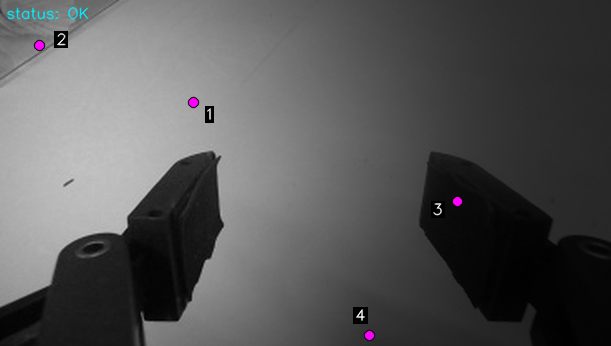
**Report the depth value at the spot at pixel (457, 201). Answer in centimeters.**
8.3 centimetres.

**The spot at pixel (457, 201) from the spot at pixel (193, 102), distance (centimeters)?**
18.7 centimetres.

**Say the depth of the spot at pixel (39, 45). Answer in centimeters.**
34.2 centimetres.

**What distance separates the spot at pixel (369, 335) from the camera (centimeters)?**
12.0 centimetres.

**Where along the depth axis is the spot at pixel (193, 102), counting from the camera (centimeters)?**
22.8 centimetres.

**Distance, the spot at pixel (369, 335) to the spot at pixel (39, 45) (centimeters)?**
40.3 centimetres.

